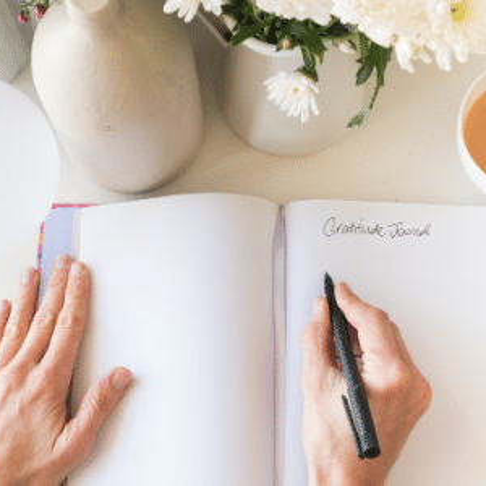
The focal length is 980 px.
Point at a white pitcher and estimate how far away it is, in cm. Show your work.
Pixel: (268, 114)
Opposite edges: (198, 17), (358, 128)
Span in the image = sqrt((358 - 198)^2 + (128 - 17)^2) = 195 px
True span ≈ 13.3 cm
Depth = focal length * true span / span in the image = 980 * 13.3 / 195 = 66.8 cm
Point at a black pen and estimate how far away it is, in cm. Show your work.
Pixel: (352, 381)
Opposite edges: (326, 274), (370, 457)
Span in the image = sqrt((370 - 326)^2 + (457 - 274)^2) = 188 px
True span ≈ 12.7 cm
Depth = focal length * true span / span in the image = 980 * 12.7 / 188 = 66.2 cm
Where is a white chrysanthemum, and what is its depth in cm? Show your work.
Pixel: (294, 94)
Opposite edges: (271, 78), (316, 110)
Span in the image = sqrt((316 - 271)^2 + (110 - 78)^2) = 55 px
True span ≈ 3.3 cm
Depth = focal length * true span / span in the image = 980 * 3.3 / 55 = 58.8 cm
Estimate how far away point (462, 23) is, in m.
0.510
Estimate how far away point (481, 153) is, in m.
0.691
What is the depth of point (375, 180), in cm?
73.2
